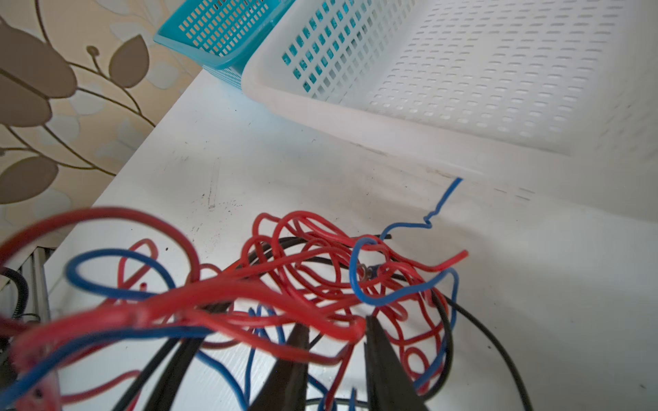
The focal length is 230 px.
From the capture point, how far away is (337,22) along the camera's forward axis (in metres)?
0.23

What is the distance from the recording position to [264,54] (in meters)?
0.19

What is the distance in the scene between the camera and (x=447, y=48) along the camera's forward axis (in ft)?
0.81

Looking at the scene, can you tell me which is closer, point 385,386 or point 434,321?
point 385,386

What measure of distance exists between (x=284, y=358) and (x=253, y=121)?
13.57 inches

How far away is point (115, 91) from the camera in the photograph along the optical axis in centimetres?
49.2

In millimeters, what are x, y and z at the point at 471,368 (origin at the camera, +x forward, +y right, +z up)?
(138, 80, -95)

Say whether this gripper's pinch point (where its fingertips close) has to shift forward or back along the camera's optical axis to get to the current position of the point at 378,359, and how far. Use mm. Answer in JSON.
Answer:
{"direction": "back", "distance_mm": 23}

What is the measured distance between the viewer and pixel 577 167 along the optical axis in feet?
0.22

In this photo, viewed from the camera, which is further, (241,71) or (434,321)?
(241,71)

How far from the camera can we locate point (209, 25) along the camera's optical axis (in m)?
0.45

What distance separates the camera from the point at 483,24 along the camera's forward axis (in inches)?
9.48

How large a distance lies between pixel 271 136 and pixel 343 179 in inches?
5.61

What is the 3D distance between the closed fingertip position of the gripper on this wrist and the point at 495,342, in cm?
11.0

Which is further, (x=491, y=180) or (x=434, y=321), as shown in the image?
(x=434, y=321)

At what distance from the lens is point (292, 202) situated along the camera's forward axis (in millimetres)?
251

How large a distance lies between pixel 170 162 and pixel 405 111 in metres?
0.41

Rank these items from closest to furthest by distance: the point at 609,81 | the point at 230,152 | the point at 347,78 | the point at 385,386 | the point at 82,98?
the point at 385,386, the point at 609,81, the point at 347,78, the point at 230,152, the point at 82,98

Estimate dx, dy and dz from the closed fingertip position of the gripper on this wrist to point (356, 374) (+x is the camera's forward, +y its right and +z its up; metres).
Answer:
(0.066, 0.015, -0.064)

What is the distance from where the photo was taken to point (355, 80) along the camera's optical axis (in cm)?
25.7

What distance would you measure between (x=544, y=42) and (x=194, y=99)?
0.57 m

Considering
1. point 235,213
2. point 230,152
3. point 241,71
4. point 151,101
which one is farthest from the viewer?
point 151,101

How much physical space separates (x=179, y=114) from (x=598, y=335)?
63.9 centimetres

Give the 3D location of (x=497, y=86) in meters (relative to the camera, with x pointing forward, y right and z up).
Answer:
(0.204, 0.142, 0.094)

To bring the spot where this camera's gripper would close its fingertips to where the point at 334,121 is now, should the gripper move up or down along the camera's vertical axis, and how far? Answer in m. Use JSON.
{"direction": "up", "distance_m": 0.089}

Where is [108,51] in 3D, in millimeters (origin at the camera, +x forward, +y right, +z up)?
(466, -465, 282)

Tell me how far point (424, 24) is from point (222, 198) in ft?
1.06
